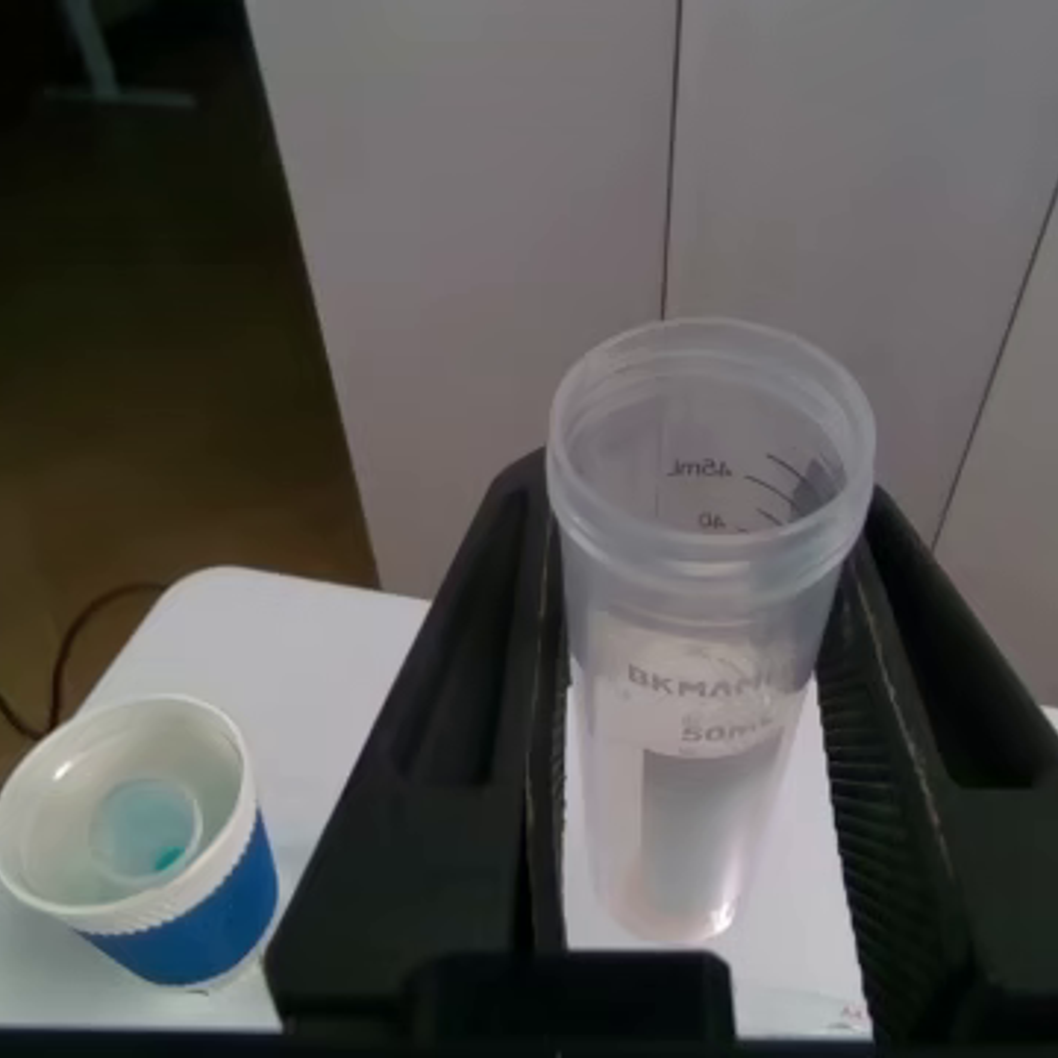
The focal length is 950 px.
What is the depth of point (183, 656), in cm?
44.7
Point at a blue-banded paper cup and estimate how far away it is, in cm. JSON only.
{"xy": [127, 839], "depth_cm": 29.0}
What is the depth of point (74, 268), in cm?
221.8
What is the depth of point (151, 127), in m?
2.784
